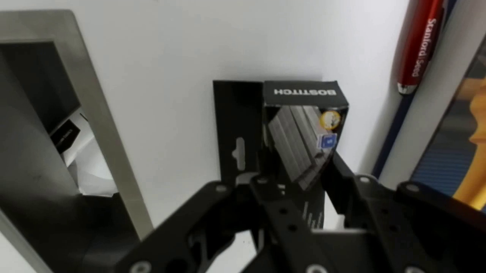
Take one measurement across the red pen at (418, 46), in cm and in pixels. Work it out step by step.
Actual size ~ 1.5 cm
Edge pixels: (406, 42), (431, 50)
Size in the image = sqrt((431 - 406)**2 + (50 - 42)**2) = 26 px
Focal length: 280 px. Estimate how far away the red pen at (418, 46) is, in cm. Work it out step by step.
Depth = focal length * actual size / size in the image = 280 * 1.5 / 26 = 16.2 cm
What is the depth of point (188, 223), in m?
0.10
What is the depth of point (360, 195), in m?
0.11
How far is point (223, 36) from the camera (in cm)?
16.1
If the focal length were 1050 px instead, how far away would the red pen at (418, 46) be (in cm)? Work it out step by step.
Depth = focal length * actual size / size in the image = 1050 * 1.5 / 26 = 60.6 cm
